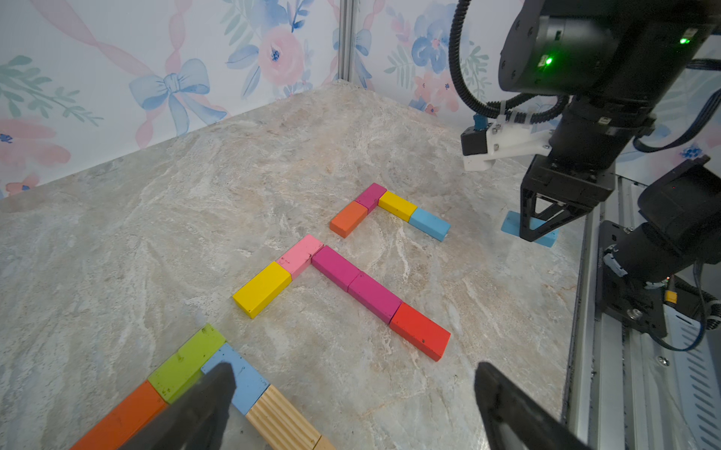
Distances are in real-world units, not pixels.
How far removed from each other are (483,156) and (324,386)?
298 mm

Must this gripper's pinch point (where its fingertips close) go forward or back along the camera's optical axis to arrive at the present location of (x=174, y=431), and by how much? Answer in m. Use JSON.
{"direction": "back", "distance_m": 0.031}

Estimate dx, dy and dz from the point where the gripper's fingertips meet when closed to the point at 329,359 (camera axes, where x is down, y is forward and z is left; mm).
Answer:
(76, 166, 27)

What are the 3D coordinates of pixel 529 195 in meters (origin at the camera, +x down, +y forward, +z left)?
(-0.034, 0.279, -0.193)

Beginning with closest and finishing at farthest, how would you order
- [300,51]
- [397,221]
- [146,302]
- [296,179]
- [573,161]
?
[573,161] < [146,302] < [397,221] < [296,179] < [300,51]

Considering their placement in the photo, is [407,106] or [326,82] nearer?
[407,106]

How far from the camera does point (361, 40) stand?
29.13 inches

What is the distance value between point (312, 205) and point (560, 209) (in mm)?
333

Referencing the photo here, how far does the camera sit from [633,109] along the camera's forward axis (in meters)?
0.20

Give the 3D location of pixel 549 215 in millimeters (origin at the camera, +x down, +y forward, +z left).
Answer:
(-15, 312, -240)

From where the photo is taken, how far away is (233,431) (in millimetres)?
217

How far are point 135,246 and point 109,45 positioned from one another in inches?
12.30

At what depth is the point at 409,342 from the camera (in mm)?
279

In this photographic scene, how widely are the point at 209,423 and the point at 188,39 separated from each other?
23.95 inches

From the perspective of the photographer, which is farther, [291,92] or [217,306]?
[291,92]

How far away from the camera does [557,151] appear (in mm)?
254

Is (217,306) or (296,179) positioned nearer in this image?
(217,306)

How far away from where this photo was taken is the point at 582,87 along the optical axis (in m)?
0.20

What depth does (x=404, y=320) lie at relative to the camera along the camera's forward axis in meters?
0.28

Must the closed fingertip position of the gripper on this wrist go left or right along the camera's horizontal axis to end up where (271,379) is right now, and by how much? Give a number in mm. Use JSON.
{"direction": "left", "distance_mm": 81}

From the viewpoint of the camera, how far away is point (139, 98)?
449mm

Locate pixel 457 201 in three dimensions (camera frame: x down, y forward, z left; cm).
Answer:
(-4.5, 44.9, -18.1)

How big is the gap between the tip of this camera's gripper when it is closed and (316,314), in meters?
0.20

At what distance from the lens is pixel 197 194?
1.314 ft

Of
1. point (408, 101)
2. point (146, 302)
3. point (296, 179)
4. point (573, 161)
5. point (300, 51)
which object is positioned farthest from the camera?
point (408, 101)

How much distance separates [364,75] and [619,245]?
726mm

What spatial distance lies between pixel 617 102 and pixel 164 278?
479 millimetres
